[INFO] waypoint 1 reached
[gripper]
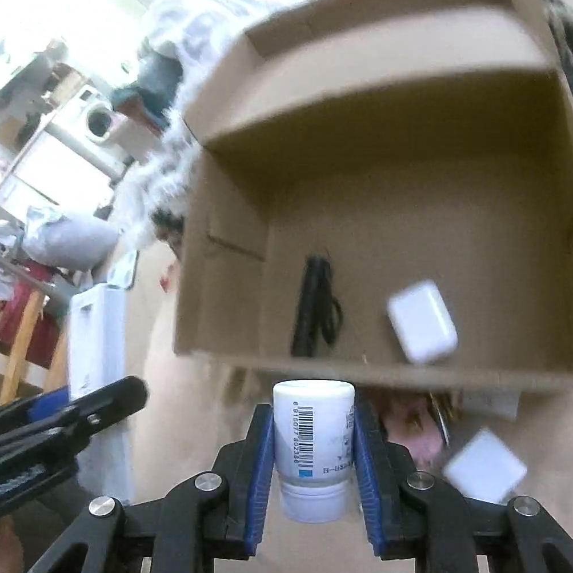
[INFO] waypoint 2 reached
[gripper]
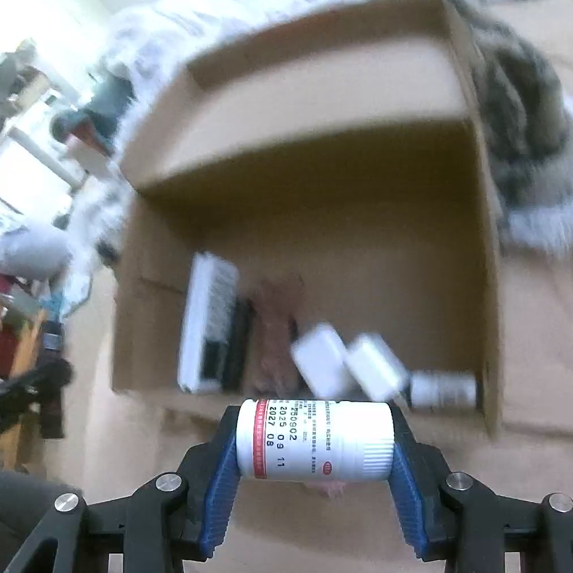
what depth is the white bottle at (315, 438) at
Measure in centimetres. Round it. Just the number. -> 10
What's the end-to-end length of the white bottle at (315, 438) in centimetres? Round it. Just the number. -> 5
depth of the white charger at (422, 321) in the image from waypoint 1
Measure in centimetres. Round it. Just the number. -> 24
